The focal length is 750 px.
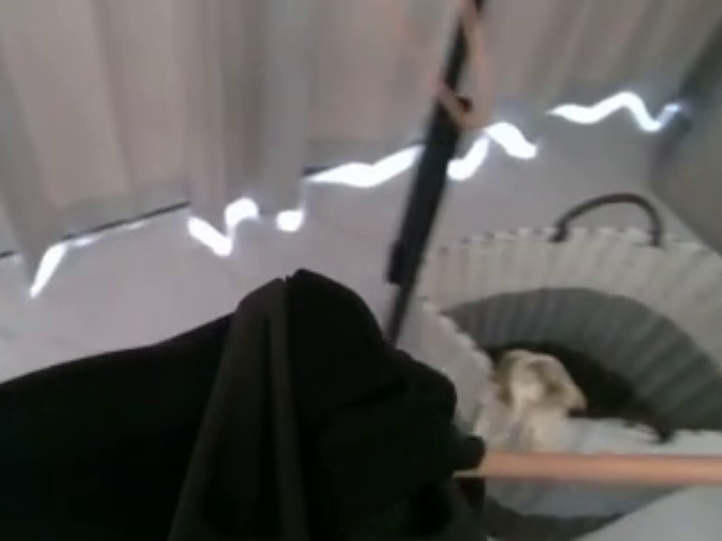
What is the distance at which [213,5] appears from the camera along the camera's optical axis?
1.253m

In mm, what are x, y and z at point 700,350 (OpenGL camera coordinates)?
(489, -121, -1179)

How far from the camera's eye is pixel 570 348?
1321 millimetres

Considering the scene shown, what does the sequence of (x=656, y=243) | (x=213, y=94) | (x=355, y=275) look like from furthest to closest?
(x=355, y=275) → (x=213, y=94) → (x=656, y=243)

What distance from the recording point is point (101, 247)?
5.040 ft

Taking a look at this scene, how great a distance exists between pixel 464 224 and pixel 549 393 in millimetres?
879

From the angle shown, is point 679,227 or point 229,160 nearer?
point 229,160

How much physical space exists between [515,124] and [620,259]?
83.1 cm

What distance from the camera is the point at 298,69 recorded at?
1.401m

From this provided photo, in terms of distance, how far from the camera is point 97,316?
1431 mm

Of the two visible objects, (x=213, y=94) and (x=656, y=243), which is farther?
(x=213, y=94)

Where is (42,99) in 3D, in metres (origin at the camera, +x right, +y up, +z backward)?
(-0.559, 0.304, -1.251)

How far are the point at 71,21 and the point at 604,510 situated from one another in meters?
1.115

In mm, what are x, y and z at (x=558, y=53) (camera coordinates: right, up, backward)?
(421, 473, -1760)

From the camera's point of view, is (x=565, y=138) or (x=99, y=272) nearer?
(x=99, y=272)

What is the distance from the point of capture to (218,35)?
129.6 cm

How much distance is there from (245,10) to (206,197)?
0.418 meters

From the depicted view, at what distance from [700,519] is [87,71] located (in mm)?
1309

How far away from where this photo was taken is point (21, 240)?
135.8cm

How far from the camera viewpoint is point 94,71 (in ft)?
4.145

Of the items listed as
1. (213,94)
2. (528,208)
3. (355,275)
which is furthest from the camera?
(528,208)

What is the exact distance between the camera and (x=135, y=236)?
5.146ft

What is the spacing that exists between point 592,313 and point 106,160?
3.049 ft
